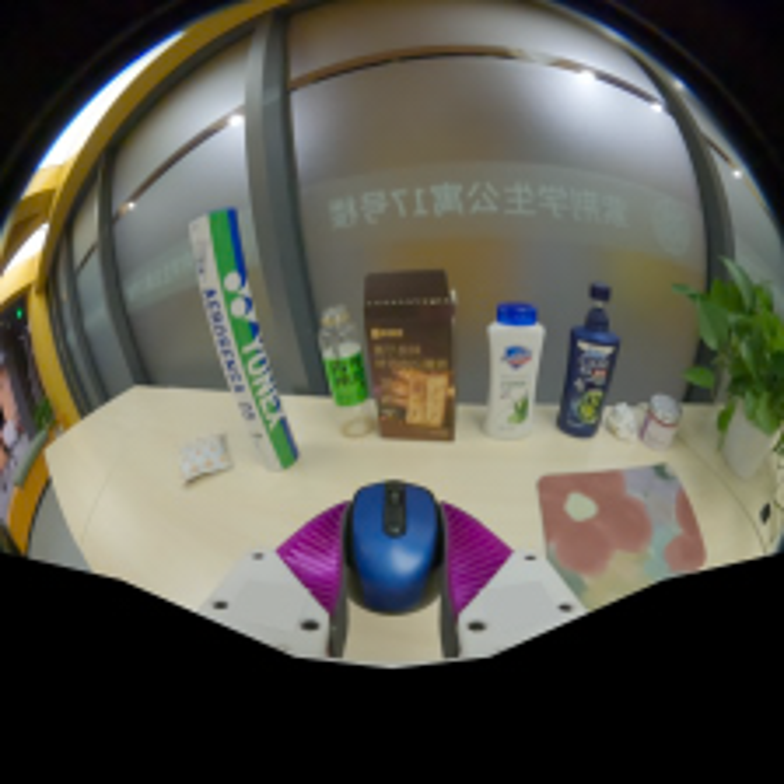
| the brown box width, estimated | 110 mm |
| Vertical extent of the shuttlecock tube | 369 mm |
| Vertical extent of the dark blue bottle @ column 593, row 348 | 215 mm |
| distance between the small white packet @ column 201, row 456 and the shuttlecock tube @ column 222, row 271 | 329 mm |
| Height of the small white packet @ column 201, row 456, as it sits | 28 mm |
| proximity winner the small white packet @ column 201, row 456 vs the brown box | the brown box |
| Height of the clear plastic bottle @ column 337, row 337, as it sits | 201 mm |
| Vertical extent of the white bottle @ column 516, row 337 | 200 mm |
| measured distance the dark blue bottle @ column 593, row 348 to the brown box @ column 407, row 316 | 260 mm |
